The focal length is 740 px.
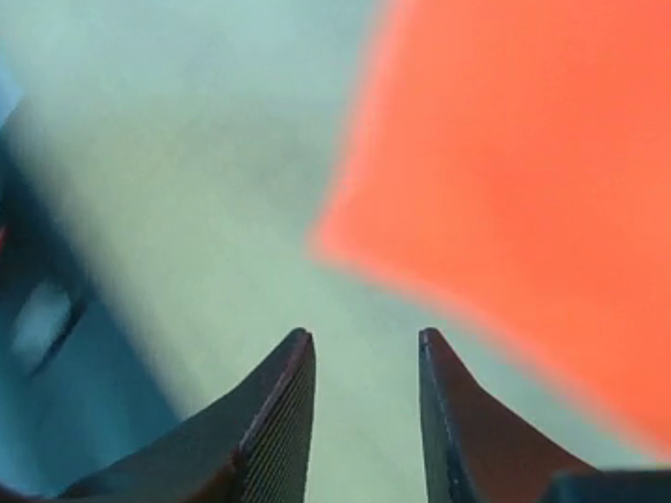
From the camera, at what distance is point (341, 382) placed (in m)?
0.268

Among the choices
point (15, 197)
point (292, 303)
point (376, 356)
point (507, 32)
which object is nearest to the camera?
point (507, 32)

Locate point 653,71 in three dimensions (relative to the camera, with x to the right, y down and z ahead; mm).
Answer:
(87, -49, 193)

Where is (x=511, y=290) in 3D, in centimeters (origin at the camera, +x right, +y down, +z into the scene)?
(5.5, 1.2, 22.4)

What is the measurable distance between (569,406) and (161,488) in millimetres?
168

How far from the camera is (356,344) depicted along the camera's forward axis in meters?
0.263

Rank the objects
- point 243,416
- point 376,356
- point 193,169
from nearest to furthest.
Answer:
point 243,416
point 376,356
point 193,169

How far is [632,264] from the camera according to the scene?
201mm

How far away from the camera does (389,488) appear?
0.259 m

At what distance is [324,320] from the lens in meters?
0.271

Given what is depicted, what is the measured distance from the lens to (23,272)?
1.249 feet

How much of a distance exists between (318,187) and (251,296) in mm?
54

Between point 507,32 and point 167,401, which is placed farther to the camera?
point 167,401

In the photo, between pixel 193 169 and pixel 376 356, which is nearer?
pixel 376 356

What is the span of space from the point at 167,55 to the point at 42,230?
119 millimetres

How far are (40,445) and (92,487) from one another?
34.2 cm

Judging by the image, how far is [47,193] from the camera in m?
0.364

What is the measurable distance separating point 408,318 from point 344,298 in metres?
0.027

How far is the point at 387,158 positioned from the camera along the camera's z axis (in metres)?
0.247

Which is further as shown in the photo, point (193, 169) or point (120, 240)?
point (120, 240)

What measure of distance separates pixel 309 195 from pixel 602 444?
131 mm

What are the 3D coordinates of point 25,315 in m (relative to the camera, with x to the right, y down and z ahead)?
(-0.156, 0.032, 0.383)

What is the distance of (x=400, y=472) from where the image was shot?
0.255 meters
